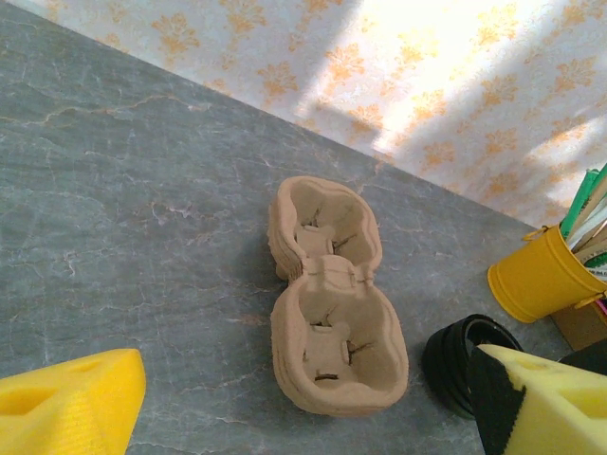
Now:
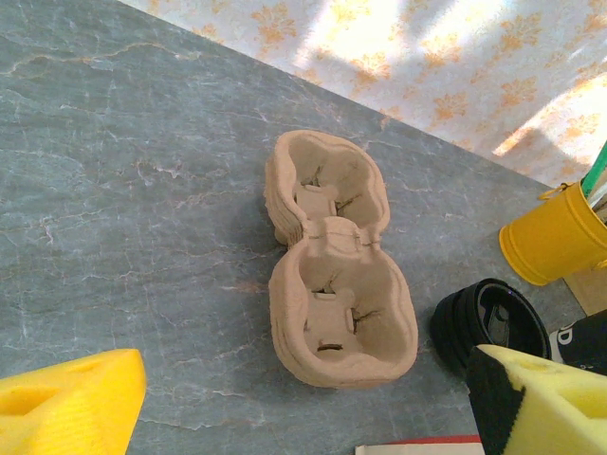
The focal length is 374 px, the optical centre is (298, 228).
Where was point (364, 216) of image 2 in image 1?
[359, 255]
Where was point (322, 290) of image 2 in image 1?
[320, 323]
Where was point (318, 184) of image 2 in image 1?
[316, 225]
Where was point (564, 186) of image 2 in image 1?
[545, 228]
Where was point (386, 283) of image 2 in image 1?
[379, 317]
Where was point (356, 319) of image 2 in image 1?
[351, 351]
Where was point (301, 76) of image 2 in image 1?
[301, 125]
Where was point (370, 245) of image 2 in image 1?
[364, 282]
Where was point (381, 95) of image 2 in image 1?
[375, 142]
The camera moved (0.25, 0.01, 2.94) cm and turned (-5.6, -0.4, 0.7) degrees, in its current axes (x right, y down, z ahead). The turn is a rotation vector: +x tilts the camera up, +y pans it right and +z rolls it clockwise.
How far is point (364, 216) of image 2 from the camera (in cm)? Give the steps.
In image 1: (359, 255)
Lens distortion: small
Without the rotation = (359, 255) rotated by (5.6, 0.4, -0.7) degrees = (362, 218)
Shift in x = 362 − 364 = -2 px, too small to triangulate
Estimated depth ≈ 33.1 cm
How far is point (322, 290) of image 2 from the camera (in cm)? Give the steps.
In image 1: (320, 323)
Lens distortion: small
Without the rotation = (320, 323) rotated by (5.6, 0.4, -0.7) degrees = (323, 285)
Shift in y = 285 − 290 = -5 px, too small to triangulate
Estimated depth ≈ 30.7 cm
